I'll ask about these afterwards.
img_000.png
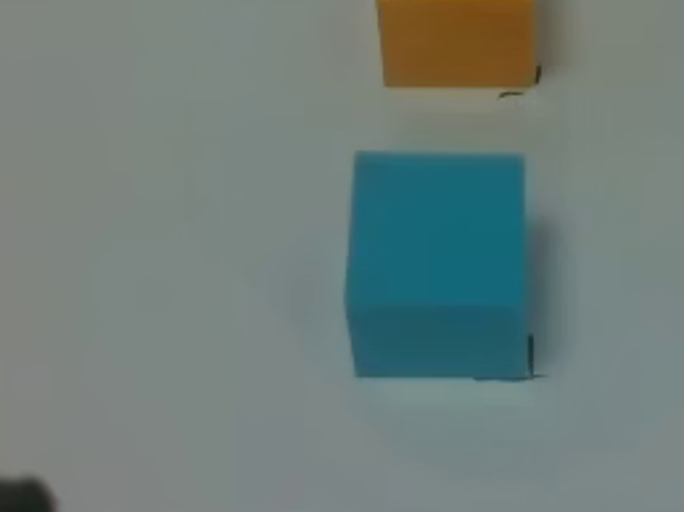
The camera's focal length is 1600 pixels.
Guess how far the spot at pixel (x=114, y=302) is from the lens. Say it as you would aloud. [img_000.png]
Four hundred sixteen millimetres.
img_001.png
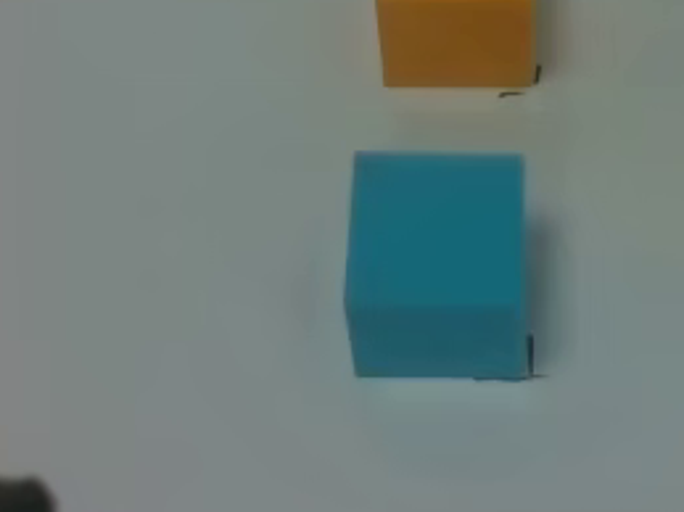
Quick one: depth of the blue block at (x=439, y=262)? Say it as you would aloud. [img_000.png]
Three hundred sixty-nine millimetres.
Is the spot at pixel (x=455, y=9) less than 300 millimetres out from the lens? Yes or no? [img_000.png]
No.
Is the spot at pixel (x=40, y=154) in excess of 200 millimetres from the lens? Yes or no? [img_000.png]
Yes.
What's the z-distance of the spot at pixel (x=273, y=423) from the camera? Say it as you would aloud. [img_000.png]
Three hundred ninety-six millimetres.
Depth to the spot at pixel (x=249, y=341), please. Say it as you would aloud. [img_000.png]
Four hundred seven millimetres.
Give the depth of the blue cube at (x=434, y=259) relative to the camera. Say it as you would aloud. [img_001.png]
Three hundred sixty-nine millimetres.
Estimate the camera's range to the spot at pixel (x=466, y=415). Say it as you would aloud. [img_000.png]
Three hundred ninety-three millimetres.
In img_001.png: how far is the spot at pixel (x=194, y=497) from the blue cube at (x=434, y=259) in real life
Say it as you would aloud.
Eighty-one millimetres.
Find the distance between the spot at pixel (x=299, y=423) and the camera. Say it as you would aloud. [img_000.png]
Three hundred ninety-five millimetres.
